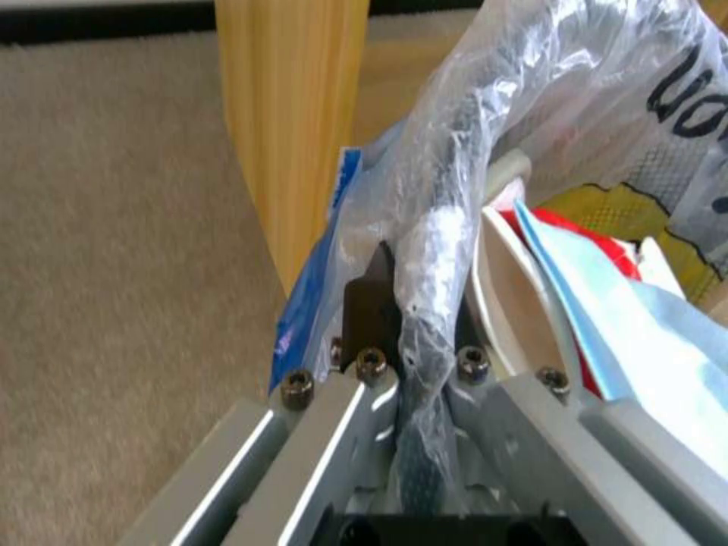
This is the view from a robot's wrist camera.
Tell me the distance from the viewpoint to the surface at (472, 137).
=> 0.117 m
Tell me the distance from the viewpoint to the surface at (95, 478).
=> 0.386 m
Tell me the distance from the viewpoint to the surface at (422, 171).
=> 0.121 m
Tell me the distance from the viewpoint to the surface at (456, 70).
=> 0.128 m
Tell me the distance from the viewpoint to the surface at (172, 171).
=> 0.608 m
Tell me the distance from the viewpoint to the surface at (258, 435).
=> 0.081 m
